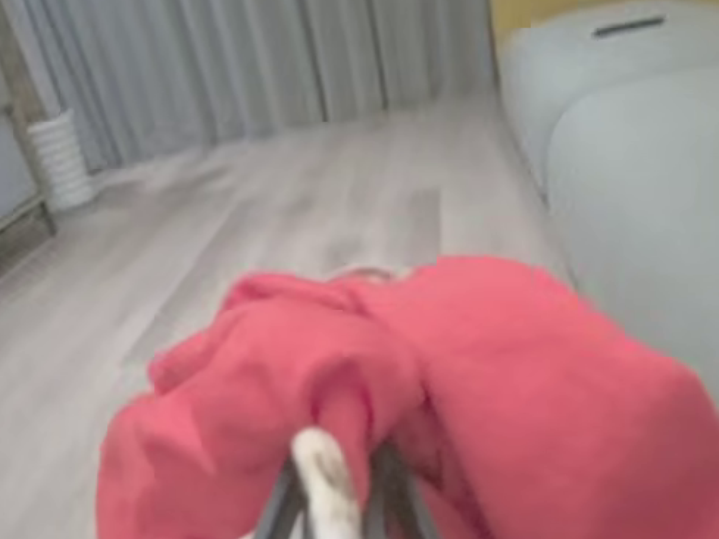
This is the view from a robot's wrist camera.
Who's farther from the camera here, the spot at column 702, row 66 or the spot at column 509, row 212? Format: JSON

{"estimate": "spot at column 509, row 212"}

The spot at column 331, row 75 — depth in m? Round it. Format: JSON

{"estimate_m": 3.7}

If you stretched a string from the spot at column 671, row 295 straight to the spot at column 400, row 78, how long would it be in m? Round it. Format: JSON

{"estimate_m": 3.1}

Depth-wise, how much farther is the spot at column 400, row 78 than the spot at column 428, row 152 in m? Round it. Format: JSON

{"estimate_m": 0.9}

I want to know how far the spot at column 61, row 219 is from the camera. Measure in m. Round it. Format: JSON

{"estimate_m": 3.0}

